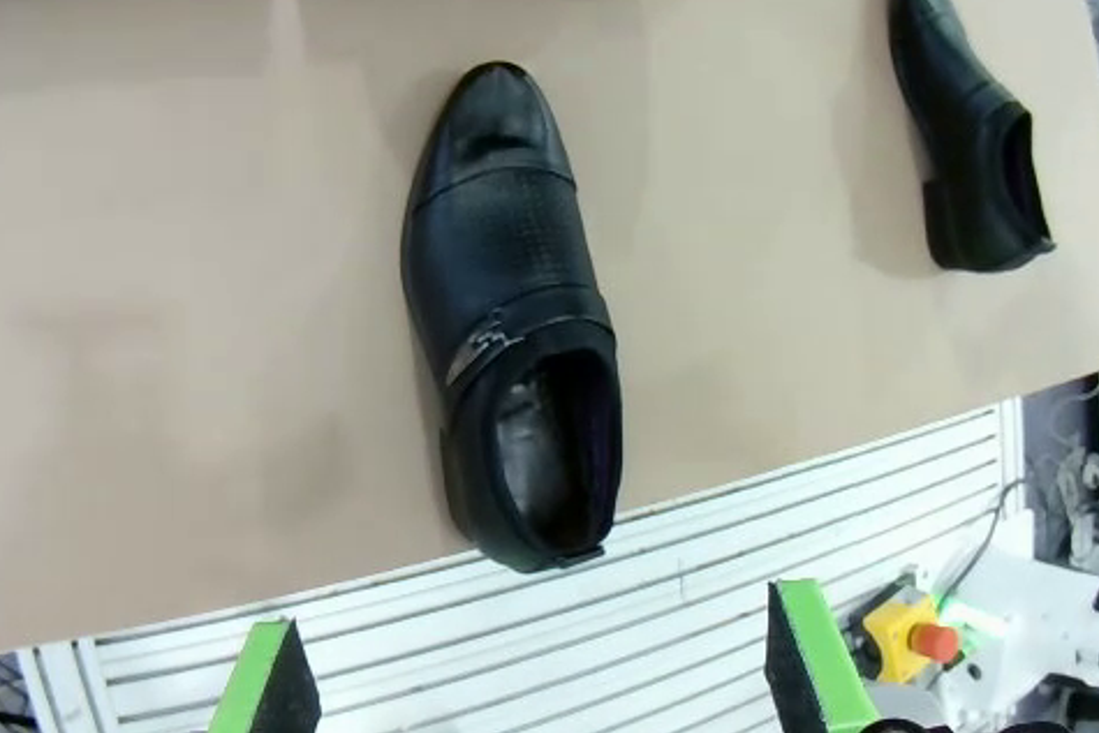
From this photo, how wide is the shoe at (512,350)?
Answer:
9.9 centimeters
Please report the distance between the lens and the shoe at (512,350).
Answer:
39.4 centimeters
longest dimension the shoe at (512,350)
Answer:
26.5 centimeters
